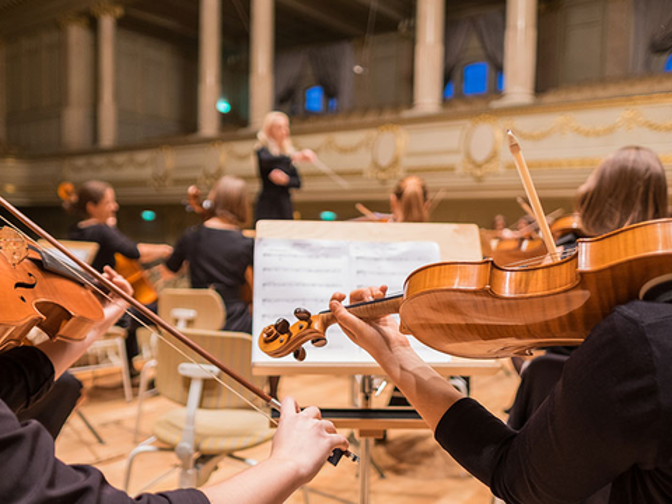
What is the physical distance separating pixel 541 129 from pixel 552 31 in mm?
4740

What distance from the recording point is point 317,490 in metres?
2.40

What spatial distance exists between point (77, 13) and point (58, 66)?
48.2 inches

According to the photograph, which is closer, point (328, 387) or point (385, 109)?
point (328, 387)

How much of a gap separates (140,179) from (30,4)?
5.27 m

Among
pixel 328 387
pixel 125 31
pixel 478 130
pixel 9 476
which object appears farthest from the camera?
pixel 125 31

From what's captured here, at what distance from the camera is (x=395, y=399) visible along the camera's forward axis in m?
2.14

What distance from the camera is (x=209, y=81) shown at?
961 cm

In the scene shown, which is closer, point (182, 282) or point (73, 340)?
point (73, 340)

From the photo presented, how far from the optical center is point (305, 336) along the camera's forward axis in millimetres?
1233

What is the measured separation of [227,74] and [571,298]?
14837 mm

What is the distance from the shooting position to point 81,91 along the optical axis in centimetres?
1178

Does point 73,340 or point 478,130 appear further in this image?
point 478,130

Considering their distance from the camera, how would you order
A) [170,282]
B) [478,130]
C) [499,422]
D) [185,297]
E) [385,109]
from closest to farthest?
[499,422], [185,297], [170,282], [478,130], [385,109]

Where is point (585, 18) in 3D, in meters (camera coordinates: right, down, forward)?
(4.22, -3.94, 9.54)

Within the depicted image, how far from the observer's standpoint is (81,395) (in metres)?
1.71

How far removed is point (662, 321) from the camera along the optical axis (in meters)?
0.64

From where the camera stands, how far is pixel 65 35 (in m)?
11.6

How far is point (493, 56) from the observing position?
425 inches

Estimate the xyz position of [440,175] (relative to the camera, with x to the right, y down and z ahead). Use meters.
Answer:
(1.29, -0.94, 6.98)

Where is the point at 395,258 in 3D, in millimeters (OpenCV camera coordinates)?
(180, 19, 1709)

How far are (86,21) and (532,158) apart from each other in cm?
977

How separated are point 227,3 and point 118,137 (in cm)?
369
